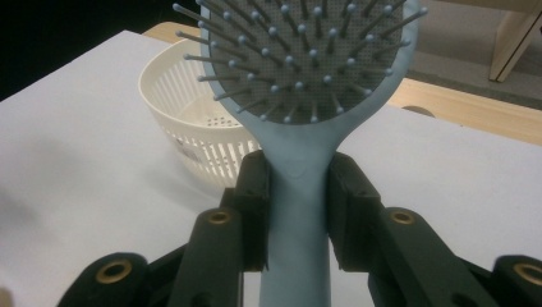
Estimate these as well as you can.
The actual distance between point <522, 44> and point <33, 202> is close to 184.2 cm.
The actual distance between point <520, 47> and point <179, 95> is close to 168.6 cm.
The actual distance between point <341, 119> and point <501, 30> is close to 220.9 cm.
Point <522, 44> is at a depth of 129.9 cm.
